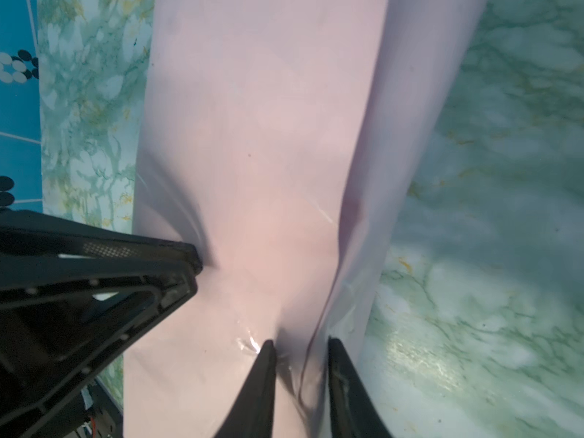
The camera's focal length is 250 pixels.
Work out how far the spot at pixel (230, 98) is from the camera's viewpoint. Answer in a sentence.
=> In camera coordinates, the spot at pixel (230, 98) has a depth of 0.082 metres.
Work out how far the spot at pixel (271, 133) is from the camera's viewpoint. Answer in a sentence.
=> In camera coordinates, the spot at pixel (271, 133) has a depth of 0.073 metres.
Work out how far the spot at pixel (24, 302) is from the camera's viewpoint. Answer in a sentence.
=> In camera coordinates, the spot at pixel (24, 302) has a depth of 0.081 metres.
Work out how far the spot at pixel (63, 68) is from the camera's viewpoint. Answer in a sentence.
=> In camera coordinates, the spot at pixel (63, 68) has a depth of 0.374 metres.
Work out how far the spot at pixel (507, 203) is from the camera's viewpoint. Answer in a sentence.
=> In camera coordinates, the spot at pixel (507, 203) has a depth of 0.111 metres.
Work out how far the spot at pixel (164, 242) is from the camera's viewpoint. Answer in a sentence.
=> In camera coordinates, the spot at pixel (164, 242) has a depth of 0.115 metres.
